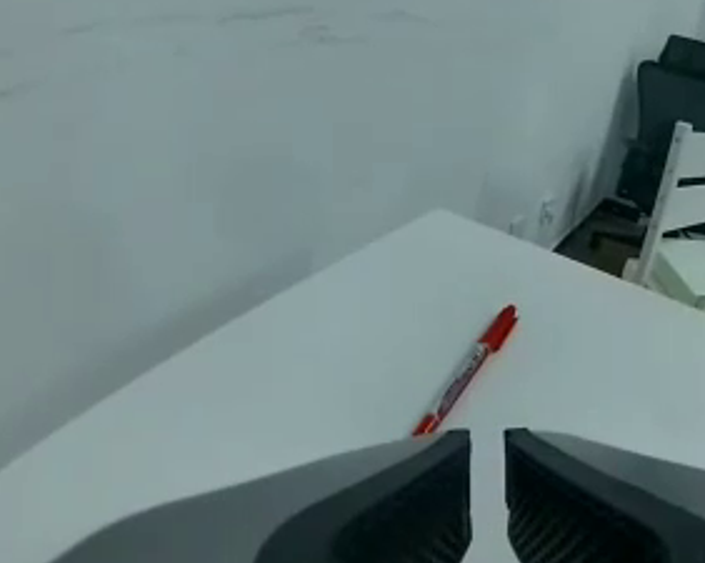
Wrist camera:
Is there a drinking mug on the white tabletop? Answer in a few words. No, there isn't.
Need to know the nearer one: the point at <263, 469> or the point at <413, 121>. The point at <263, 469>.
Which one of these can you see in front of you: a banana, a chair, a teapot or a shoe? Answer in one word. Chair
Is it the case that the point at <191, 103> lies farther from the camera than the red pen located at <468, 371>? Yes.
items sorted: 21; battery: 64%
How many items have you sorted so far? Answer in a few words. 21 items
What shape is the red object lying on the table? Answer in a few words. Long and thin
